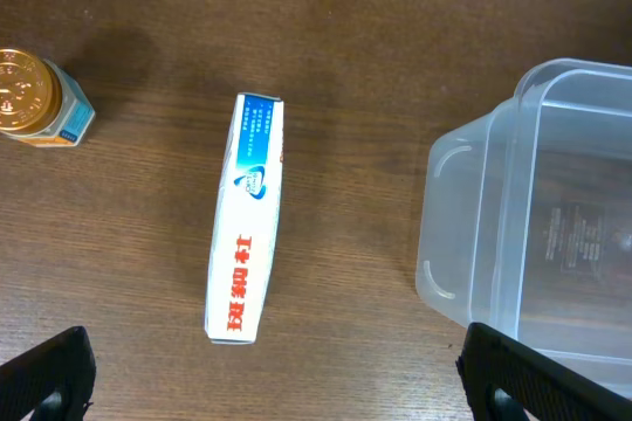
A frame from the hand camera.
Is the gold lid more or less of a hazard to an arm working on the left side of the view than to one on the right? More.
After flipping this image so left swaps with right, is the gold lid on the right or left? Right.
